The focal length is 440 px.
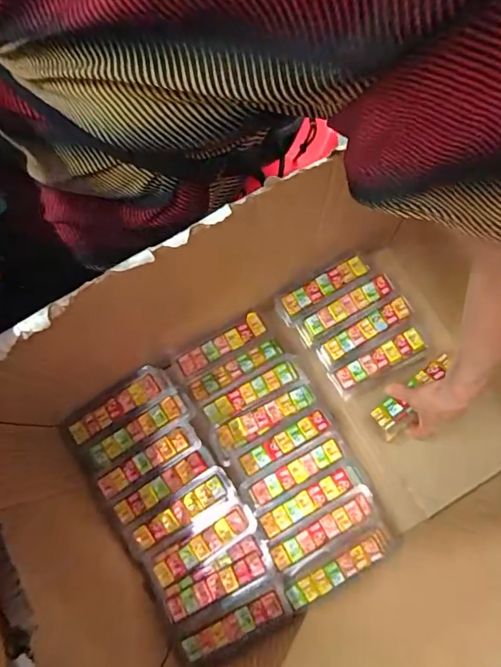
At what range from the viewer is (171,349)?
21.92 inches

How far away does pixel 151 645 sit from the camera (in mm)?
458

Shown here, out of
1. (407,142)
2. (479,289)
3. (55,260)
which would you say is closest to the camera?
(407,142)

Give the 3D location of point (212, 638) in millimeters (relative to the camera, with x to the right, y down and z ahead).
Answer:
(-43, 348, 488)

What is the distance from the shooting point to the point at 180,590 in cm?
50.8

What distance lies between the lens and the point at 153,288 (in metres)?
0.464

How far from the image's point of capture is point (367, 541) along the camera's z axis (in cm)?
50.1

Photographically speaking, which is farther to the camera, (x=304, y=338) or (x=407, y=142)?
(x=304, y=338)

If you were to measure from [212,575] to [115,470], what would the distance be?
17.1 cm

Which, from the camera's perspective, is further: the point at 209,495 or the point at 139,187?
the point at 209,495

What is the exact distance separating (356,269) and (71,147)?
0.371 meters

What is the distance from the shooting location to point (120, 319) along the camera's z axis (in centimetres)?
46.0

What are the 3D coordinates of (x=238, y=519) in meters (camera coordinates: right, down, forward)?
(-0.014, 0.227, 0.528)

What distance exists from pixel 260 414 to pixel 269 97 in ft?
1.281

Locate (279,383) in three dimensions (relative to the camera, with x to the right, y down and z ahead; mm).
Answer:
(37, 65, 566)

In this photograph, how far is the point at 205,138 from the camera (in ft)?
0.874

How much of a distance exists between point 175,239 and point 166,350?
236mm

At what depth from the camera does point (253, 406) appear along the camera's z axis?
0.559m

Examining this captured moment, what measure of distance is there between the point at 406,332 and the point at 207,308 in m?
0.257

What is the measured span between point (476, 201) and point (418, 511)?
1.501 feet

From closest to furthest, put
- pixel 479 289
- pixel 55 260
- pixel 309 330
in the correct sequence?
1. pixel 479 289
2. pixel 309 330
3. pixel 55 260

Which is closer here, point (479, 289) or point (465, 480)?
point (479, 289)

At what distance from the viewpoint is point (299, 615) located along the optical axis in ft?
1.637
